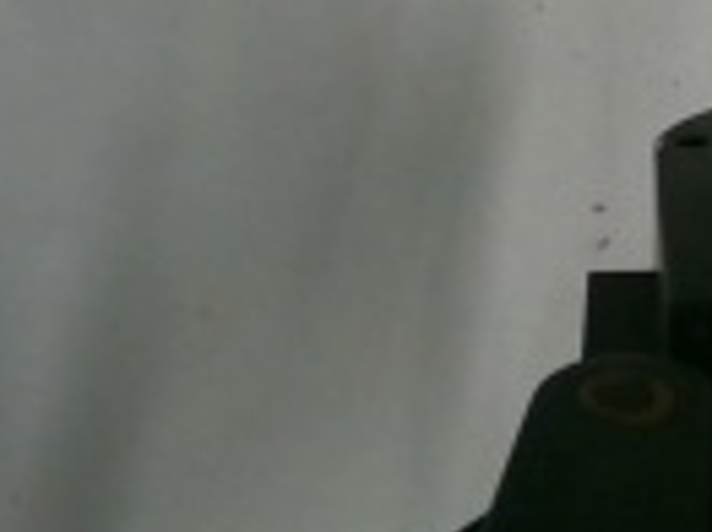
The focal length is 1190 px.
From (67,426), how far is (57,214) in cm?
1.8

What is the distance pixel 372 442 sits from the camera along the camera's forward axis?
5.02 inches

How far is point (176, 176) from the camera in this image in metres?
0.111

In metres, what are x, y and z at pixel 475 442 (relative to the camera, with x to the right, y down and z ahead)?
(0.014, 0.019, 0.135)

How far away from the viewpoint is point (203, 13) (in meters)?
0.109

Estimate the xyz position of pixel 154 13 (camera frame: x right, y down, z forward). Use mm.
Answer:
(-17, -22, 107)

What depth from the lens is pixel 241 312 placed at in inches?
4.60

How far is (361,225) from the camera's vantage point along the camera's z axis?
0.121 metres

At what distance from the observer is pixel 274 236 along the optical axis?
0.383 ft

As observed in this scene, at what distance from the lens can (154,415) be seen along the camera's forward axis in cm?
11.5

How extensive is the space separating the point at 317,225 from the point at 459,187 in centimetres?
1.6

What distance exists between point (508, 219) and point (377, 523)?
3.4 cm

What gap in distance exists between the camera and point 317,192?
0.388 ft

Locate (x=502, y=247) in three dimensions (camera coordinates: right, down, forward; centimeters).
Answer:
(1.6, -0.2, 13.1)

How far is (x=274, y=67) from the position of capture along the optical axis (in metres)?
0.113

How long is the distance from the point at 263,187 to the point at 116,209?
0.043 feet
